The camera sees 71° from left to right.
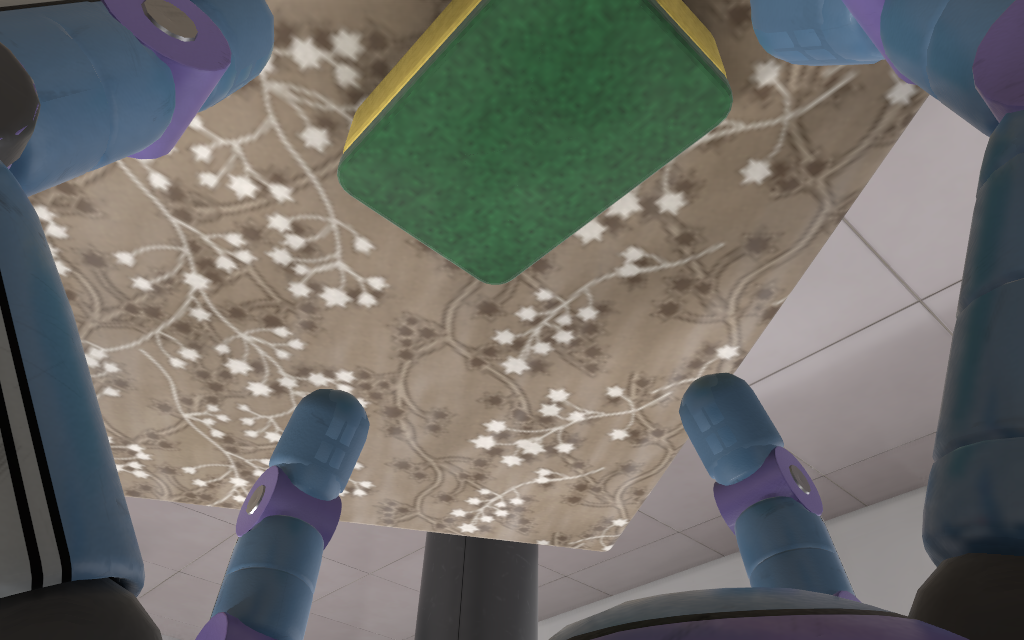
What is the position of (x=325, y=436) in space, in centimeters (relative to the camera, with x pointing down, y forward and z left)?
(3.1, 19.2, 5.0)

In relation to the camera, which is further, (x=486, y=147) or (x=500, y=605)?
(x=500, y=605)

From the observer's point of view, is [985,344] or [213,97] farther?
[213,97]

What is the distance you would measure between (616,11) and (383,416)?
0.231m

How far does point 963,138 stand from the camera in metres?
1.092

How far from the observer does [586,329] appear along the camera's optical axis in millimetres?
294

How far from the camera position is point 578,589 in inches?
94.68

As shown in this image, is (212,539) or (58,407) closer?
(58,407)

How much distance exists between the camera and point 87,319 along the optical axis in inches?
11.75

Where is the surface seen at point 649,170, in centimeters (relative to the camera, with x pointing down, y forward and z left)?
(-4.1, 19.7, -3.8)

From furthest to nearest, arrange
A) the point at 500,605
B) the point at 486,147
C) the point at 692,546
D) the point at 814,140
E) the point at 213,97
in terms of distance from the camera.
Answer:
the point at 692,546
the point at 500,605
the point at 814,140
the point at 486,147
the point at 213,97

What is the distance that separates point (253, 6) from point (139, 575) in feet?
0.337

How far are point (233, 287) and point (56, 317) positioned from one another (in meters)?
0.226

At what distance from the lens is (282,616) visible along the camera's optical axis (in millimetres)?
163

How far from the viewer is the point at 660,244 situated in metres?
0.259

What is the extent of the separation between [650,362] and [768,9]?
196 mm

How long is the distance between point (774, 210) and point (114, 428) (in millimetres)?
322

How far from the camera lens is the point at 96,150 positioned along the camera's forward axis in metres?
0.093

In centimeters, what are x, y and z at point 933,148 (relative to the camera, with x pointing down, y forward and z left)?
(-26.3, 110.6, -64.7)

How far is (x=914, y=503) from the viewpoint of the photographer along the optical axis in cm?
184.6

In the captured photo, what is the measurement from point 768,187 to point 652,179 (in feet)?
0.127

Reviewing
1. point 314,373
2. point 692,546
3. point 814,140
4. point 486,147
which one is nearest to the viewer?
point 486,147

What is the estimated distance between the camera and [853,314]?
1.384 metres
